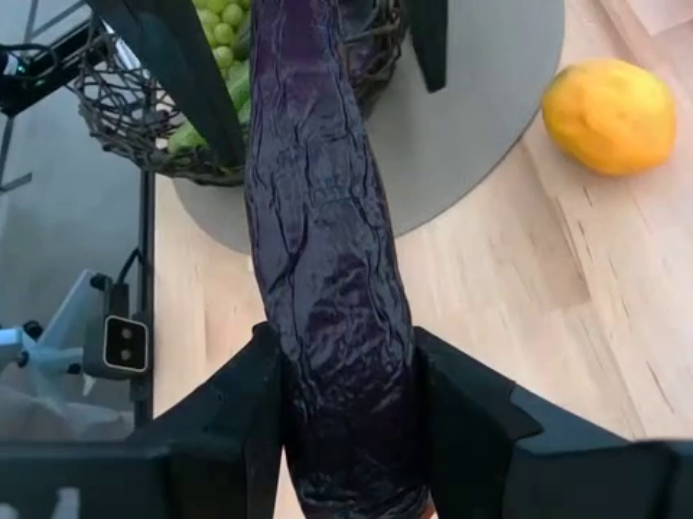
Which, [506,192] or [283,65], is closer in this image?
[283,65]

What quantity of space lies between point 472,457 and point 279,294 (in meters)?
0.04

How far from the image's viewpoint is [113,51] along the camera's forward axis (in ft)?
1.43

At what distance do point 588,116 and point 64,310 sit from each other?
163.3 centimetres

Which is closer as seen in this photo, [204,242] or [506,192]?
[506,192]

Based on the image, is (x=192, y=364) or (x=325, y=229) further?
(x=192, y=364)

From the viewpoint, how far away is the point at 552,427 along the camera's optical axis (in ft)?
0.21

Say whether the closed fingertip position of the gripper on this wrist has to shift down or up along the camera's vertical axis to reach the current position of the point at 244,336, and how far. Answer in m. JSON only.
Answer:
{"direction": "down", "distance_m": 0.042}

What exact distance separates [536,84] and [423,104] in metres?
0.08

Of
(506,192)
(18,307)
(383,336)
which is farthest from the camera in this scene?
(18,307)

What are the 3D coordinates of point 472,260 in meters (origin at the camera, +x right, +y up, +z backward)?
(0.084, -0.001, -0.322)

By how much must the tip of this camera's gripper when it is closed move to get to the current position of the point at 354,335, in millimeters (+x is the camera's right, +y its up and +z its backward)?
(1, 5, 20)

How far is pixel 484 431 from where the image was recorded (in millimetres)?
69

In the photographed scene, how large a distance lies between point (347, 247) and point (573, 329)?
0.781ft

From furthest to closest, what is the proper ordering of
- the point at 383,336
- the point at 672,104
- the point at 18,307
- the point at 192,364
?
the point at 18,307 → the point at 192,364 → the point at 672,104 → the point at 383,336

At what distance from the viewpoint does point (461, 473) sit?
3.02 inches

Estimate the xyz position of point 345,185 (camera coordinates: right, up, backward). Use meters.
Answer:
(0.000, 0.015, -0.095)

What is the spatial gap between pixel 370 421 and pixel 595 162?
0.857 ft

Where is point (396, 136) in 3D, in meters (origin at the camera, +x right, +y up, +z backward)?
(0.039, 0.098, -0.378)

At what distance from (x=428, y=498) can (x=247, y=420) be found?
0.166 ft

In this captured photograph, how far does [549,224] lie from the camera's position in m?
0.31

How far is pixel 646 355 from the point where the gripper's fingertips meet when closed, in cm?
23.0

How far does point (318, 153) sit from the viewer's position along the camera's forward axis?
0.10m

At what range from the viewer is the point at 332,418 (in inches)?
3.44

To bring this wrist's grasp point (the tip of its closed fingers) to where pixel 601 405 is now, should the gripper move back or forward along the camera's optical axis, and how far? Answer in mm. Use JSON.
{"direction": "forward", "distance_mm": 158}

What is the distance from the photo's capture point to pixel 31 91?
623 mm

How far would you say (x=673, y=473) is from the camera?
0.04m
